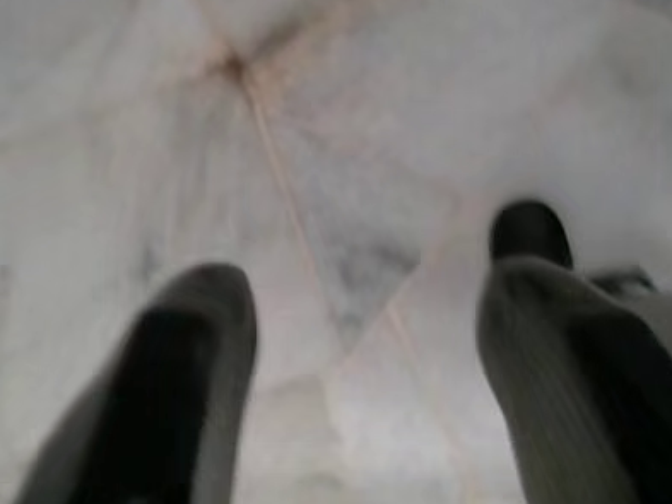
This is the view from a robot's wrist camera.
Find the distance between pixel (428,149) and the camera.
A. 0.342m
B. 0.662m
B
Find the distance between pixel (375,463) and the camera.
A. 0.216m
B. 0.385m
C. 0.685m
C
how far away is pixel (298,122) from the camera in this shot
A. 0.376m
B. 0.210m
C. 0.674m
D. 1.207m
C
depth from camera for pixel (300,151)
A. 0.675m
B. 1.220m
A
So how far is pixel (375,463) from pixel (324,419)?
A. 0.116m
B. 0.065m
B
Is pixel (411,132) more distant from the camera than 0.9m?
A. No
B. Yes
A
